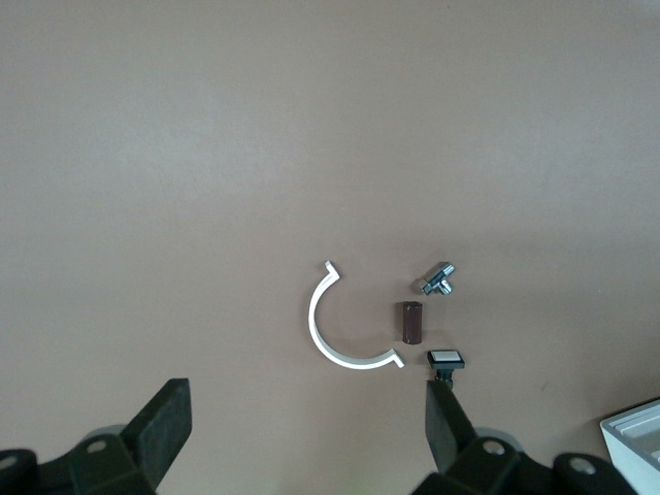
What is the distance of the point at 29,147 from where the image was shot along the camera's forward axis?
22.70 inches

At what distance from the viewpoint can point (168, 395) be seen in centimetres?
13.6

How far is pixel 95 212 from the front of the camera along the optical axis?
23.36 inches

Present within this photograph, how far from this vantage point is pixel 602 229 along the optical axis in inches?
24.12

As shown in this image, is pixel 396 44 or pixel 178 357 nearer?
pixel 396 44

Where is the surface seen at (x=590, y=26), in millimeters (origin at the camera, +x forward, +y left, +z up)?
(566, -367, 322)

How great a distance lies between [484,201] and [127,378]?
0.625 metres

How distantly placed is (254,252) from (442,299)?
11.86 inches

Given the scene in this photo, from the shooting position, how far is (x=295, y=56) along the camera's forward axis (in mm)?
565

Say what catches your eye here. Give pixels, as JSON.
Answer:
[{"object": "white half-ring", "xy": [319, 338]}]

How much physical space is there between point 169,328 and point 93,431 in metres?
0.222

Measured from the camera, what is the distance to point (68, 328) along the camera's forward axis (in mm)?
621

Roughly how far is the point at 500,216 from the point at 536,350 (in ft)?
0.749

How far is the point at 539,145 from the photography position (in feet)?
1.938

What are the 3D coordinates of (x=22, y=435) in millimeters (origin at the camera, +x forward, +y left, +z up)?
(647, 507, -300)

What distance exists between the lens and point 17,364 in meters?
0.628

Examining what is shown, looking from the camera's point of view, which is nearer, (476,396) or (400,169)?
(400,169)
